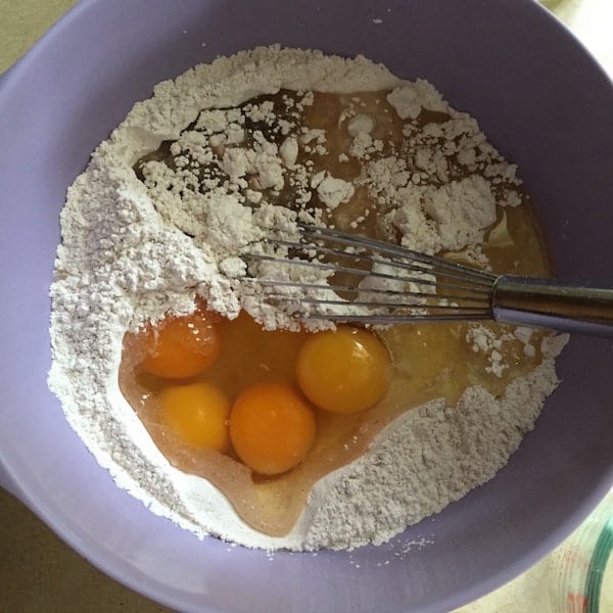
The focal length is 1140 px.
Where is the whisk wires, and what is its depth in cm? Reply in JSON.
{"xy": [369, 280], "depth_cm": 49.5}
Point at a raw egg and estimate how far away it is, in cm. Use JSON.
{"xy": [271, 427], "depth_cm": 48.9}
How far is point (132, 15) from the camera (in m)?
0.465
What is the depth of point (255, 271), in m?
0.491
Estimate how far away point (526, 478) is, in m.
0.467
